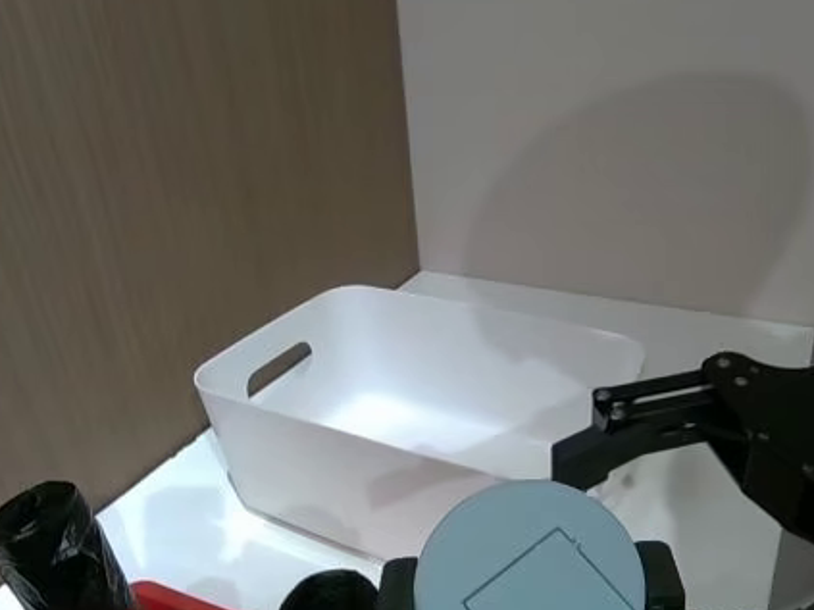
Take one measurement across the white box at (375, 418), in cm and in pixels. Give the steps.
True size: about 27.4 cm
Endpoints: (241, 498), (544, 319)
Apparent size = sqrt((544 - 241)^2 + (498 - 319)^2) = 352 px
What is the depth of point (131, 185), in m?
0.569
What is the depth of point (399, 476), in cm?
47.3
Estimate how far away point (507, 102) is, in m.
0.812
